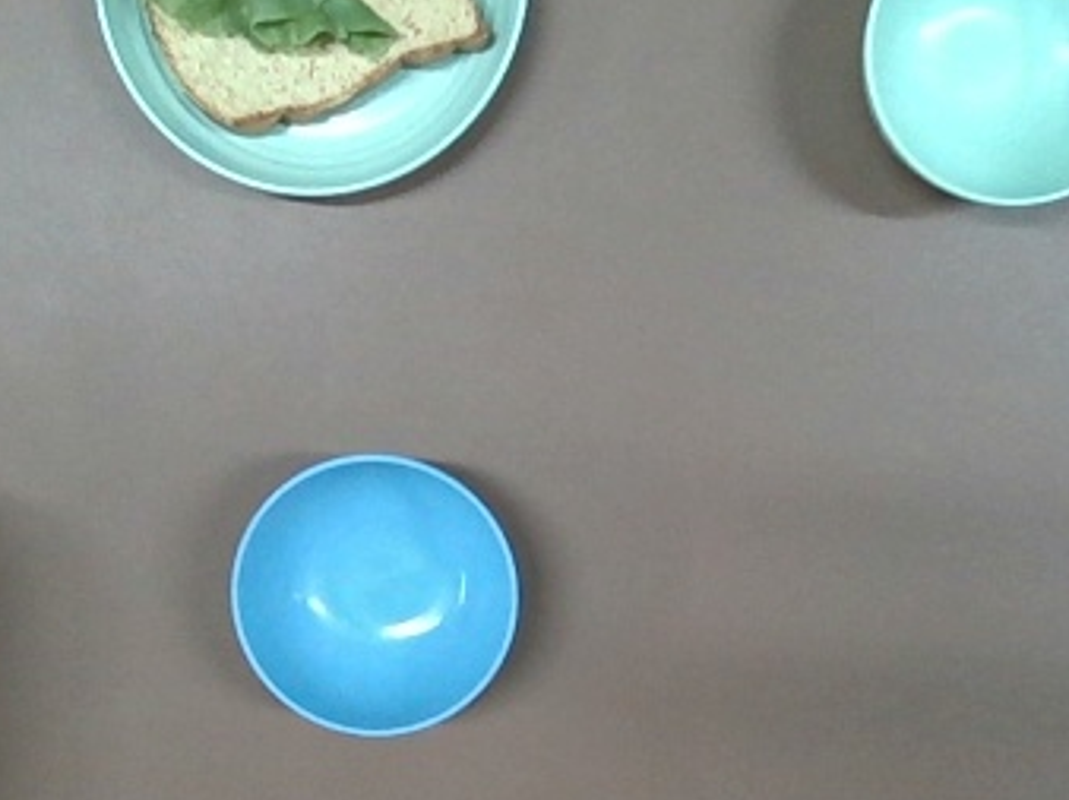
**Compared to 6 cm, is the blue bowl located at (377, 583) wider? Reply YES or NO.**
YES.

